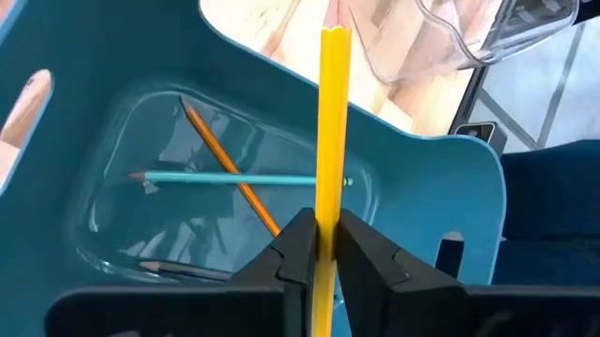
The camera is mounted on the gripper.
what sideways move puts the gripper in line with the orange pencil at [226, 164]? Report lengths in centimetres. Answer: 6.7 to the left
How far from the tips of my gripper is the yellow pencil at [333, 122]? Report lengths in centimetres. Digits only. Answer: 4.1
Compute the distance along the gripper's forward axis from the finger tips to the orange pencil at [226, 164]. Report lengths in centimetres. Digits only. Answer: 11.7
